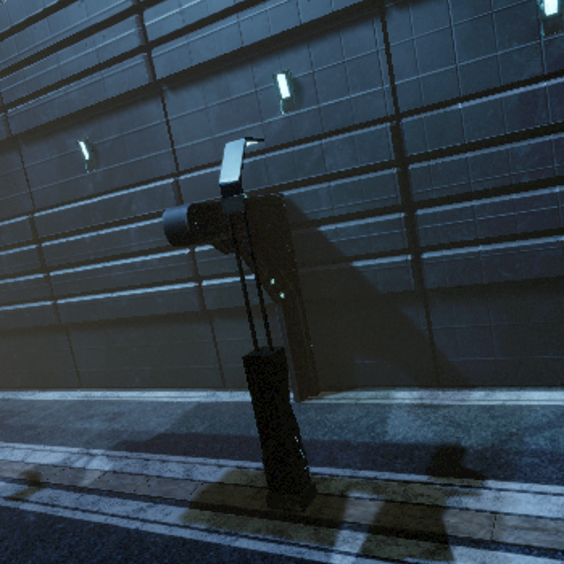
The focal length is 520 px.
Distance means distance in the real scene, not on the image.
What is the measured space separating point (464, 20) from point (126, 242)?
1019cm

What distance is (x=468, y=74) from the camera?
32.7ft

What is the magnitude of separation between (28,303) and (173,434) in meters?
8.89

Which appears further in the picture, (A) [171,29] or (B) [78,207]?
(B) [78,207]

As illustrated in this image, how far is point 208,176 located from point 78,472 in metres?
7.40

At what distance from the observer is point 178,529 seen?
8.01 m

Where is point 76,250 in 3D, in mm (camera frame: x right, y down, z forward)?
(-6221, -947, 16000)

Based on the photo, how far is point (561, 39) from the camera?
910cm

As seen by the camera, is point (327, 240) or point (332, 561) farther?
point (327, 240)

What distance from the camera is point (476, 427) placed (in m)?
9.30

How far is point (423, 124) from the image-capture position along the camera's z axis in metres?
10.3

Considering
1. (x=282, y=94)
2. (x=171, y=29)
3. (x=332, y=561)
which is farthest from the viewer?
(x=171, y=29)

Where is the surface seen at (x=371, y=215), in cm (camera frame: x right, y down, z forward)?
(202, -149, 1147)

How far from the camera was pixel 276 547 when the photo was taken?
7072mm

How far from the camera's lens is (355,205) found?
448 inches

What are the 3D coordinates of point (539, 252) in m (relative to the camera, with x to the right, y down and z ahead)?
(4.97, -0.57, 9.76)

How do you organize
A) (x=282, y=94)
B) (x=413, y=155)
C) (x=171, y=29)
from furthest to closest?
(x=171, y=29), (x=282, y=94), (x=413, y=155)

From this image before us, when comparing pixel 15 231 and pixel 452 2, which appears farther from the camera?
pixel 15 231

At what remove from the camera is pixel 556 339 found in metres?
10.1

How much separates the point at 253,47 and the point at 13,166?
952 cm

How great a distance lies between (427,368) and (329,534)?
5.38m

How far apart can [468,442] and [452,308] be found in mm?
3136

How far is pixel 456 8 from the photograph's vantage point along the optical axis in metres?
9.83
